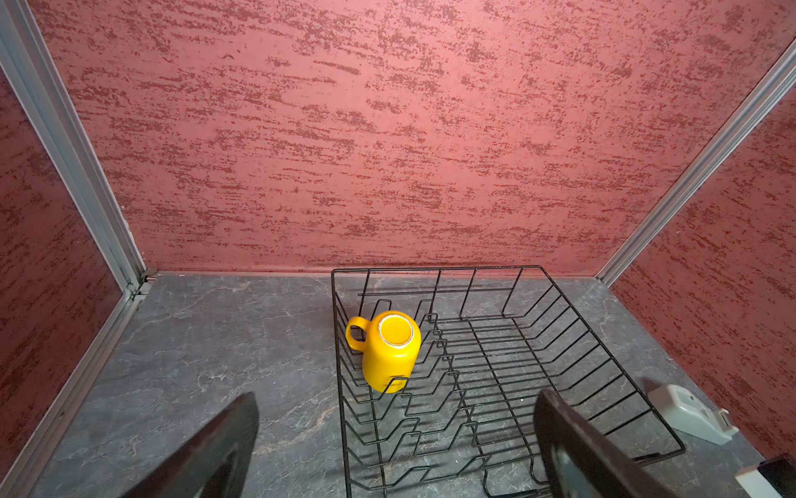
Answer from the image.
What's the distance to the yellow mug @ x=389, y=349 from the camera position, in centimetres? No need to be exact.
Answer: about 38 centimetres
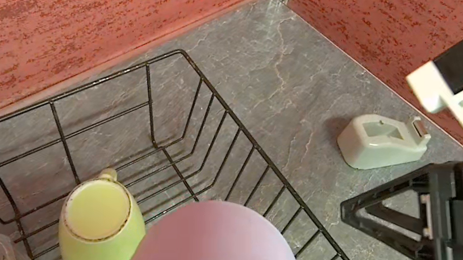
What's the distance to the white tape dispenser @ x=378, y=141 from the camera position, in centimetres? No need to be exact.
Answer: about 52 centimetres
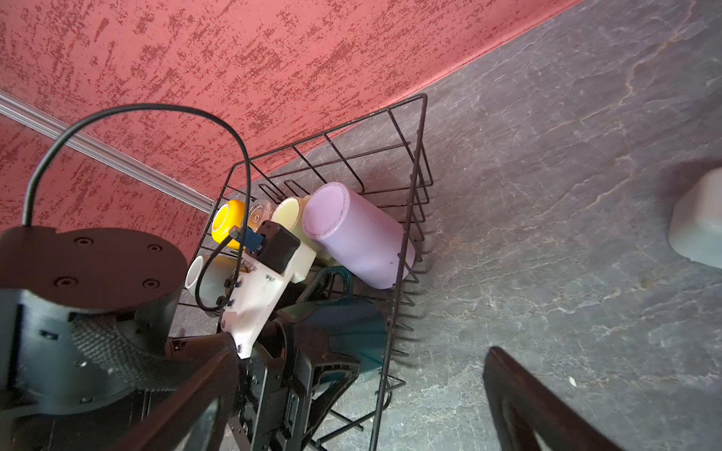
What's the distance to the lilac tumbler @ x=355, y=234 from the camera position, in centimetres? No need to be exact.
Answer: about 24 centimetres
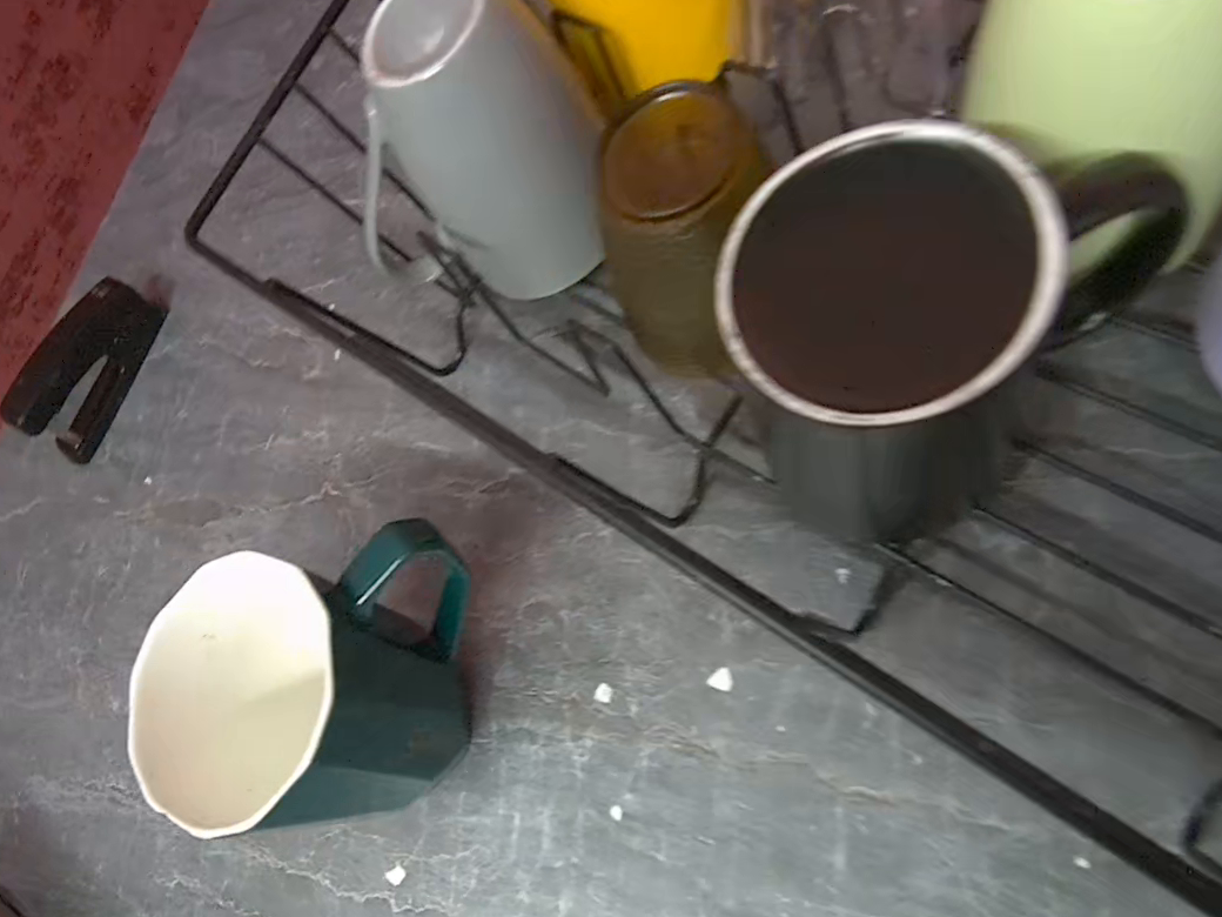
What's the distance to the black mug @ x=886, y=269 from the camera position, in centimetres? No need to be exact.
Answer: about 20 centimetres
